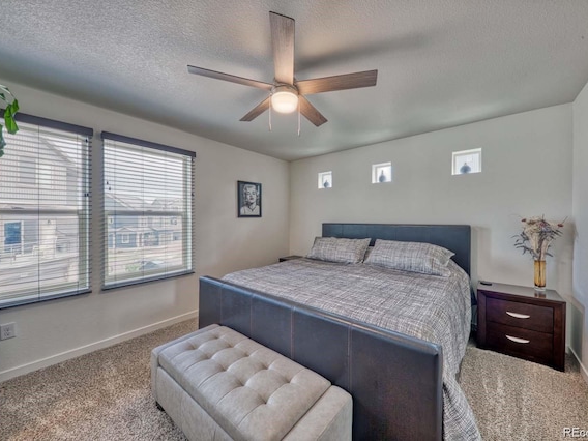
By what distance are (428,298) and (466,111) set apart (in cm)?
203

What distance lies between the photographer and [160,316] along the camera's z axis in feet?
10.00

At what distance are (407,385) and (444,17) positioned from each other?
196cm

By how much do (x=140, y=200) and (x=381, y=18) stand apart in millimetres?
2825

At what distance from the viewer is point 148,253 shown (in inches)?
117

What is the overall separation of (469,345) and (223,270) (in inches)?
123

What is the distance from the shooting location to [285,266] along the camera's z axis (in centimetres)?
304

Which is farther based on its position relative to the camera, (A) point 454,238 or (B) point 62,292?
(A) point 454,238

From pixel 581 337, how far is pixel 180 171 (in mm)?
4383

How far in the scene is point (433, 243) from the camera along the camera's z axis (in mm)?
3058

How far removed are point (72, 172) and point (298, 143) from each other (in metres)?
2.57

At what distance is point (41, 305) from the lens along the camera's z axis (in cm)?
225

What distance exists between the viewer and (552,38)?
152cm

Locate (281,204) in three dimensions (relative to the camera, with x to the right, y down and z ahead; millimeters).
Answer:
(-232, -299, 4627)

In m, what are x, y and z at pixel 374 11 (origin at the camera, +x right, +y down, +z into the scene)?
(0.44, -1.14, 1.36)

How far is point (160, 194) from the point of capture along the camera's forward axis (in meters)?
3.05

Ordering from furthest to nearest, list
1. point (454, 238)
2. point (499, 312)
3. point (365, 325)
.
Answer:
point (454, 238) > point (499, 312) > point (365, 325)

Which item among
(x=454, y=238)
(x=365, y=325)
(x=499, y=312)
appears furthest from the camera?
(x=454, y=238)

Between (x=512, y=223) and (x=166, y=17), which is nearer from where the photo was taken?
(x=166, y=17)

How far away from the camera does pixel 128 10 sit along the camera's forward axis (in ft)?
4.52

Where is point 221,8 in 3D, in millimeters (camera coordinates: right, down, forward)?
(-391, -1142, 1359)

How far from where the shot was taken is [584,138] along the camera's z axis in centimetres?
210

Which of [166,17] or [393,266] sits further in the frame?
[393,266]
